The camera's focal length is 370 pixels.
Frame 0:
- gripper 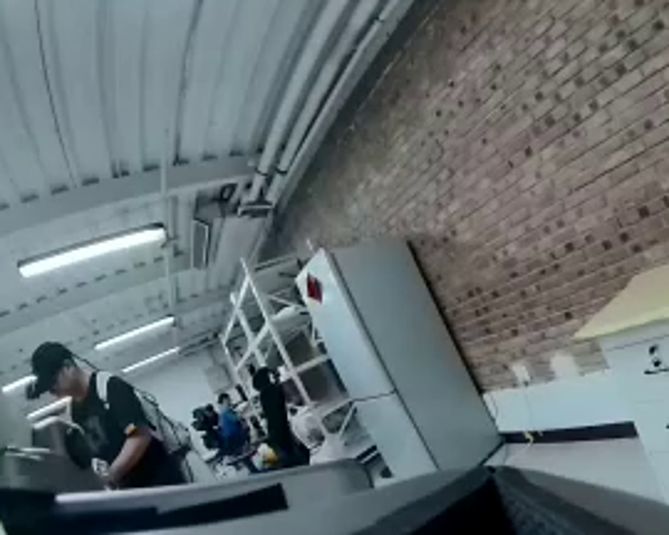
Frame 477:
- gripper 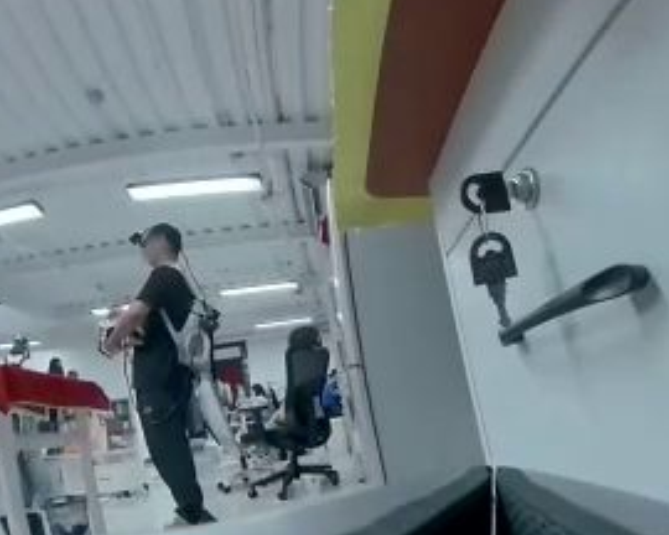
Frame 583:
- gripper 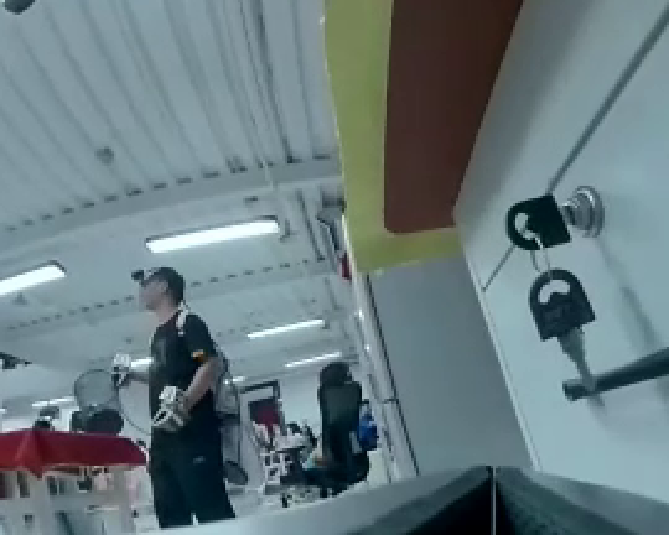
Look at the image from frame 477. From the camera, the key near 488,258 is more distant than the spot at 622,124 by 0.06 meters.
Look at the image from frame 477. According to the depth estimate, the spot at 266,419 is 2.85 meters from the camera.
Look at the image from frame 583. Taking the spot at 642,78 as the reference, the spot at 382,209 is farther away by 0.22 meters.
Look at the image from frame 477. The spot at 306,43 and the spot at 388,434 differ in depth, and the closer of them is the spot at 388,434.
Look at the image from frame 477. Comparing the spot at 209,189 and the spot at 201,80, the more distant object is the spot at 209,189.
